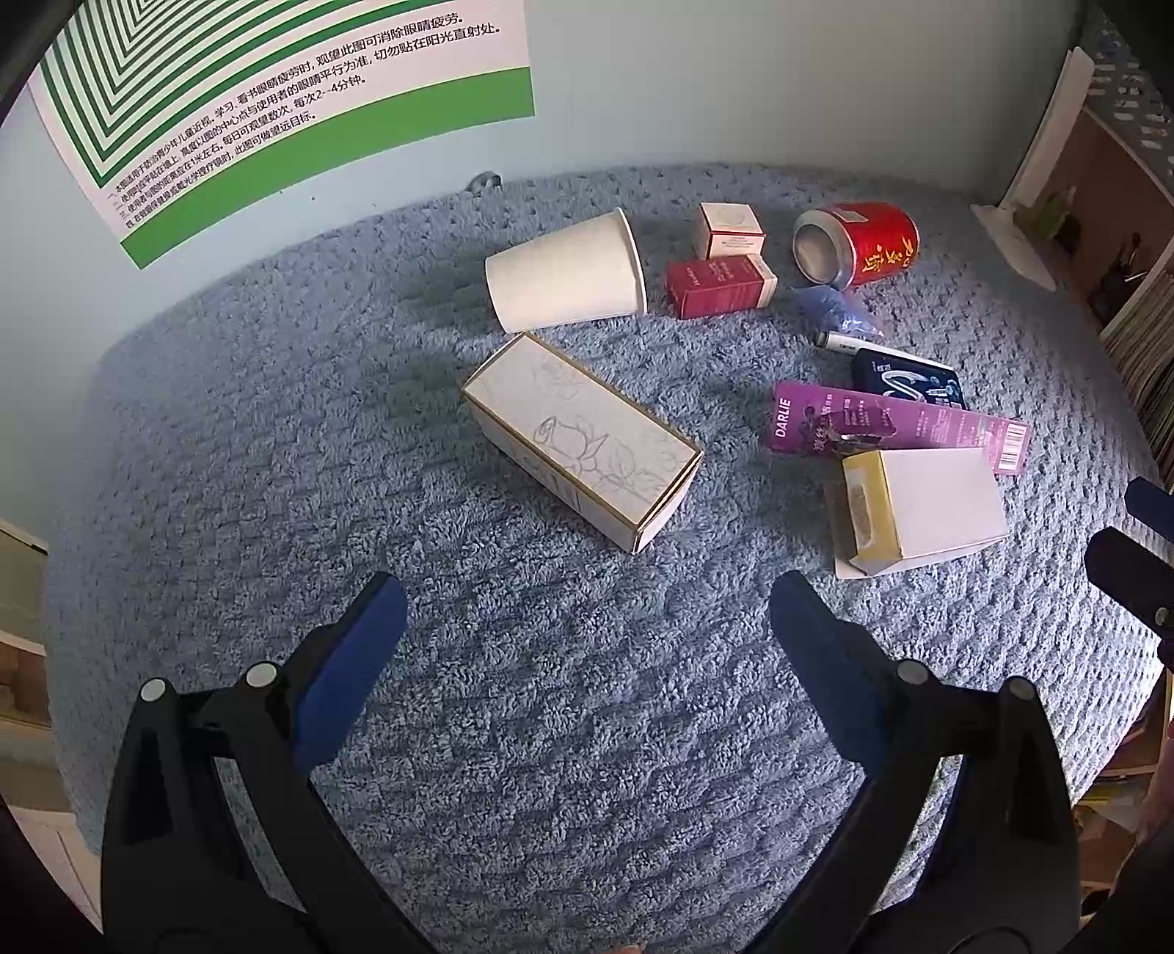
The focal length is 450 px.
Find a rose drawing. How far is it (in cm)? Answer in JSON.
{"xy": [580, 441], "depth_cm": 20.0}
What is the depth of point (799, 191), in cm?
36.1
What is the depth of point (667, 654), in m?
0.204
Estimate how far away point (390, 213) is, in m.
0.363
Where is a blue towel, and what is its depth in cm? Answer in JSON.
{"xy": [514, 698], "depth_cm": 19.7}
